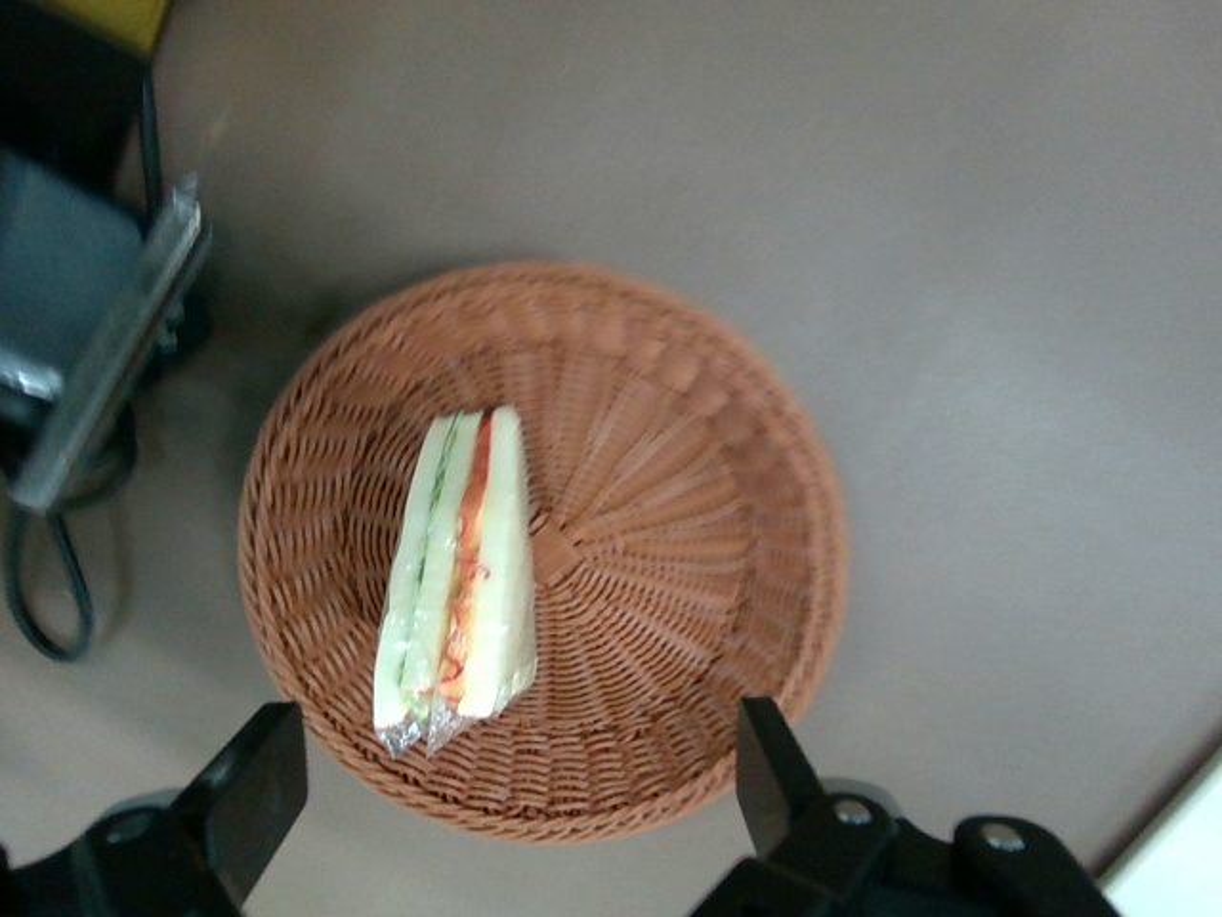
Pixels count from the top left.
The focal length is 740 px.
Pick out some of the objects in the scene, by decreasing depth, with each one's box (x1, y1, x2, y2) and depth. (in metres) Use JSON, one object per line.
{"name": "brown wicker basket", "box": [241, 264, 848, 842], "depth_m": 0.388}
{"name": "wrapped sandwich", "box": [372, 407, 537, 757], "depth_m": 0.303}

